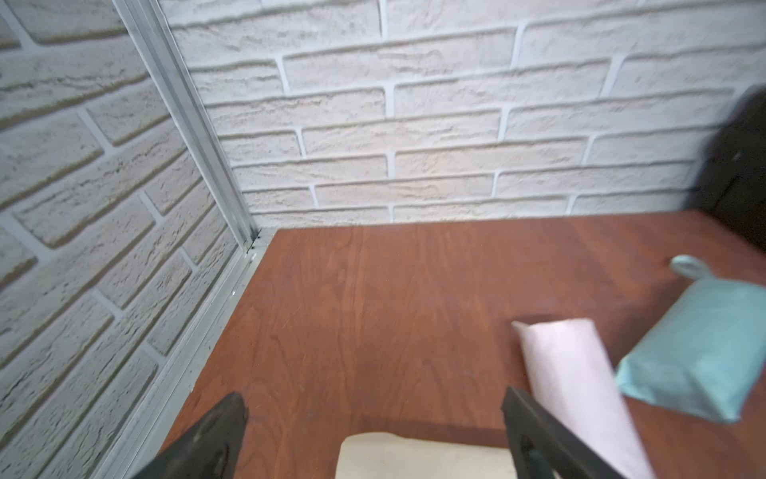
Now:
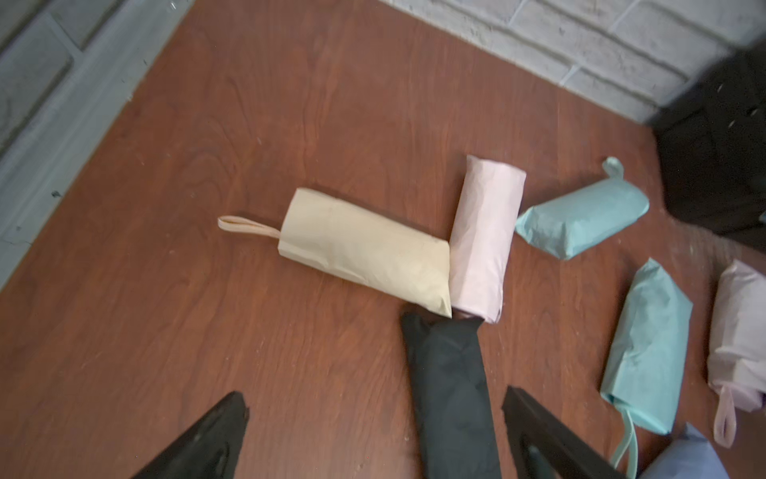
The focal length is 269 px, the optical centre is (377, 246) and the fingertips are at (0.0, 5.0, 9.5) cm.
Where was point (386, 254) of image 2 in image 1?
out of view
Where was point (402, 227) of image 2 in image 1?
[475, 454]
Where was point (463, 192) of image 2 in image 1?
[529, 371]
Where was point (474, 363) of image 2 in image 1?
out of view
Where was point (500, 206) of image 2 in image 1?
[584, 377]
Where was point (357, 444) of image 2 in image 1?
out of view
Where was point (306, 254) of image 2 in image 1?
out of view
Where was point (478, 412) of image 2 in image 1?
out of view
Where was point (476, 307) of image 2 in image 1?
out of view
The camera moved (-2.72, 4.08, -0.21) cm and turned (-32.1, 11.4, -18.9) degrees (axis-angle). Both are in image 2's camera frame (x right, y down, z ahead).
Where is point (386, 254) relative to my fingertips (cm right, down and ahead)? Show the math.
In image 1: out of view, so can't triangulate
Estimated depth ~ 24.9 cm
Right of the camera = (x - centre x) * depth / focal length = (386 - 377) * 24.9 / 269 = 0.8 cm
Down from the camera = (y - centre y) * depth / focal length = (254 - 246) * 24.9 / 269 = 0.7 cm
From the fingertips = (right, down, depth) - fingertips = (0.8, 0.7, 24.9) - (0.0, 5.0, 9.5) = (0.8, -4.3, 15.4) cm
Between the fingers? no
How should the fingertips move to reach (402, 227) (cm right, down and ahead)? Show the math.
In image 1: (475, 454)
Lens distortion: small, but non-square pixels can throw off triangulation
Estimated depth ~ 26.5 cm
Right of the camera ~ 2.5 cm
Down from the camera ~ -1.7 cm
From the fingertips = (right, down, depth) - fingertips = (2.5, -1.7, 26.5) - (0.0, 5.0, 9.5) = (2.5, -6.7, 17.0) cm
Between the fingers? no
